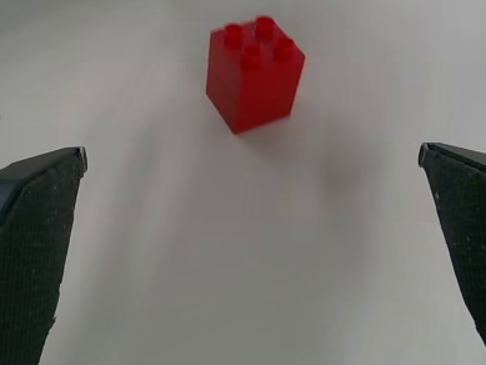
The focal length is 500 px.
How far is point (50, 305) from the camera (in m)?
0.081
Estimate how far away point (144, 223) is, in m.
0.187
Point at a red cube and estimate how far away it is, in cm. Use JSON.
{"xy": [255, 60], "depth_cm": 19.1}
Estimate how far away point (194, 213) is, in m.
0.193
